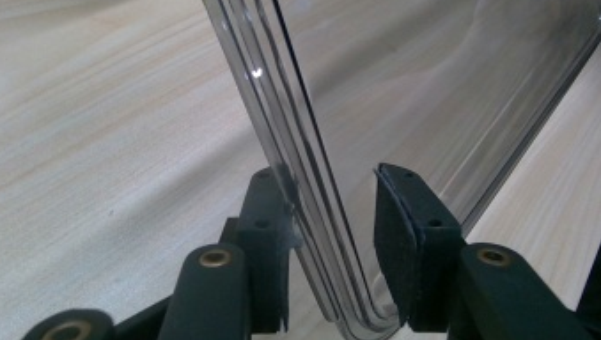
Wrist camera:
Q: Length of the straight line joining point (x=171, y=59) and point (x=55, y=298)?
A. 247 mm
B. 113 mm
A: B
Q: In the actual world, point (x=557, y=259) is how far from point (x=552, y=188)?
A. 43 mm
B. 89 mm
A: A
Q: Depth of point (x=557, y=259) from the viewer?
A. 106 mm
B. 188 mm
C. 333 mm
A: B
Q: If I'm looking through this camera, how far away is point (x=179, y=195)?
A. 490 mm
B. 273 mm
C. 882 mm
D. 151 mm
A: D
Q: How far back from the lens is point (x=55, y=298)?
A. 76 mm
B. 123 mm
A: B
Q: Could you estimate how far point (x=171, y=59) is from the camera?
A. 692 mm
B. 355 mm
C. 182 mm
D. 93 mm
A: C
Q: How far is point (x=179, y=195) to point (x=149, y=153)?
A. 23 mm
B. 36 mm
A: A
